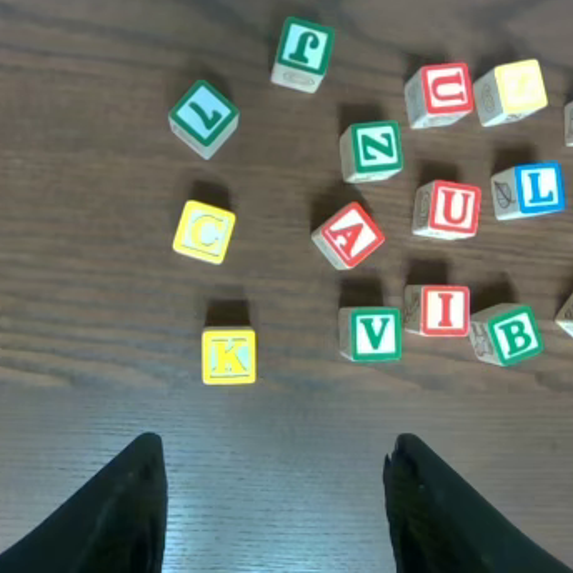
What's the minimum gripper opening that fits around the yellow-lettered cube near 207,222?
roughly 1.2 in
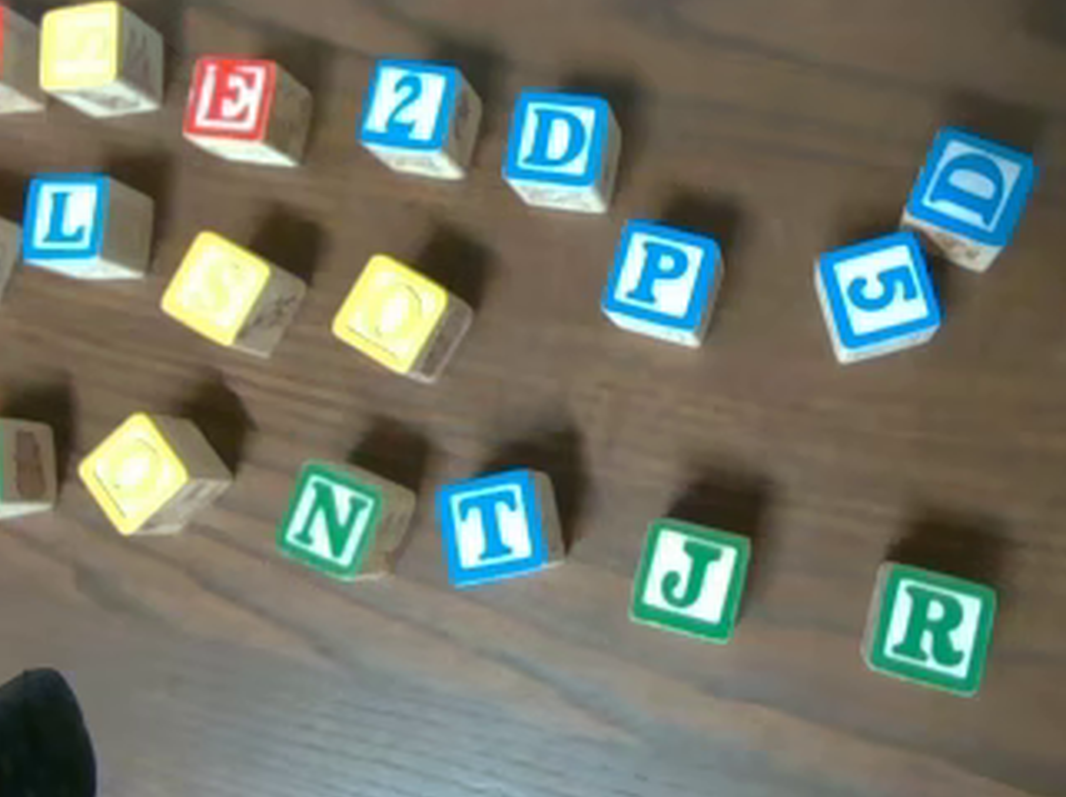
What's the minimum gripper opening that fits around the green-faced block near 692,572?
roughly 1.2 in
